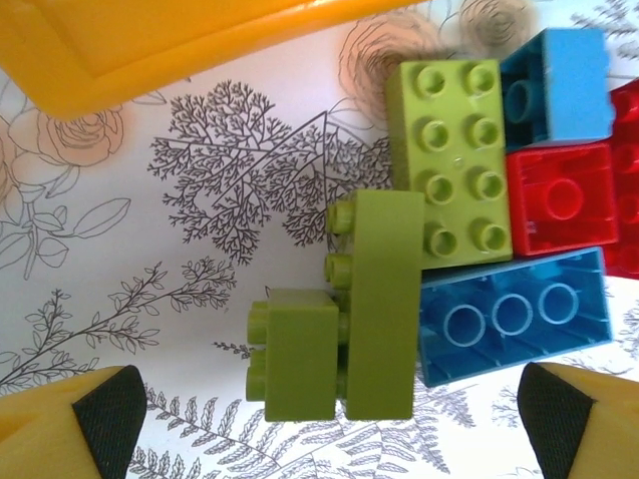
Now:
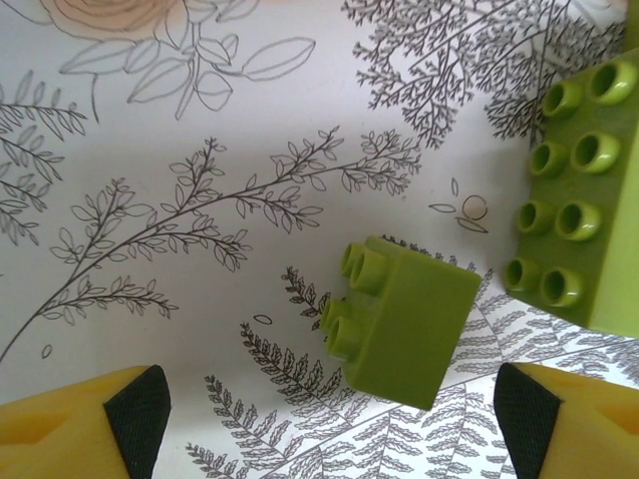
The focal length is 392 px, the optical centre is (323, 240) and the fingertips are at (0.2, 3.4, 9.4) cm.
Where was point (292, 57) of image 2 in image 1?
[113, 214]
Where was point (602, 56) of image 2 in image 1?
[375, 165]
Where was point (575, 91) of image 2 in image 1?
[346, 213]
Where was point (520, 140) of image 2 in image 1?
[318, 245]
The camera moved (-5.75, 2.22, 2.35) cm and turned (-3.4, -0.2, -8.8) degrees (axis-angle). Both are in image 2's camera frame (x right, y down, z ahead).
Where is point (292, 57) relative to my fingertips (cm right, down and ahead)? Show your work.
Match in image 1: (113, 214)
Lens distortion: small
Corrected for the turn = (113, 214) rotated by (3.4, 0.2, 8.8) degrees = (121, 159)
Shift in x = 121 - 292 = -171 px
Pixels from centre = 121 - 323 = -202 px
Depth = (focal length × move right - pixels from centre × move ahead) / shift = (392 × (-5.75) - (-202) × 2.35) / (-171) = (-2254 - (-474.7)) / (-171) = -1779.3 / (-171) = 10.4 cm
Right of the camera = (x - centre x) × depth / focal length = (292 - 323) × 10.4 / 392 = -0.8 cm
Down from the camera = (y - centre y) × depth / focal length = (57 - 240) × 10.4 / 392 = -4.9 cm
Offset = (right, down, depth) - fingertips = (-0.8, -4.9, 10.4) - (0.2, 3.4, 9.4) = (-1.0, -8.3, 1.0) cm
If I closed now, would that point be between the fingertips? no
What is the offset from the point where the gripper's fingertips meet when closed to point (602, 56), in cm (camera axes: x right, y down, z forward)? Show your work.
Match in image 1: (375, 165)
Lens distortion: small
Corrected for the turn = (375, 165) rotated by (3.4, 0.2, 8.8) degrees = (390, 150)
Shift in x = 390 - 602 = -212 px
Pixels from centre = 390 - 323 = 67 px
Depth = (focal length × move right - pixels from centre × move ahead) / shift = (392 × (-5.75) - 67 × 2.35) / (-212) = (-2254 - 157.45) / (-212) = -2411.45 / (-212) = 11.4 cm
Right of the camera = (x - centre x) × depth / focal length = (602 - 323) × 11.4 / 392 = 8.1 cm
Down from the camera = (y - centre y) × depth / focal length = (56 - 240) × 11.4 / 392 = -5.4 cm
Offset = (right, down, depth) - fingertips = (8.1, -5.4, 11.4) - (0.2, 3.4, 9.4) = (7.9, -8.8, 2.0) cm
If I closed now, would that point be between the fingertips? no
